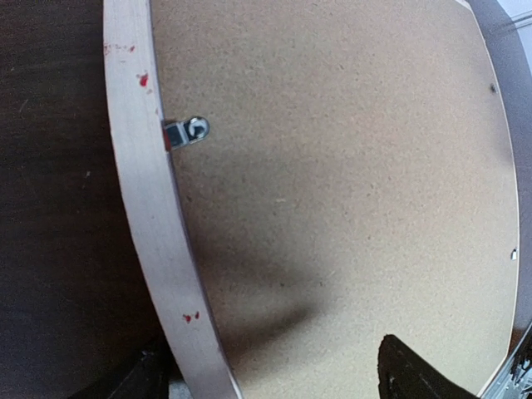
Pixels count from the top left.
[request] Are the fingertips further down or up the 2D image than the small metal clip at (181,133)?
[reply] down
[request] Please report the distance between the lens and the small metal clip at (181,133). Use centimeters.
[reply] 8.9
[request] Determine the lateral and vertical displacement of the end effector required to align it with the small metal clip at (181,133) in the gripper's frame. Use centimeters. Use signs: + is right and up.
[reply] (-3.2, 7.3)
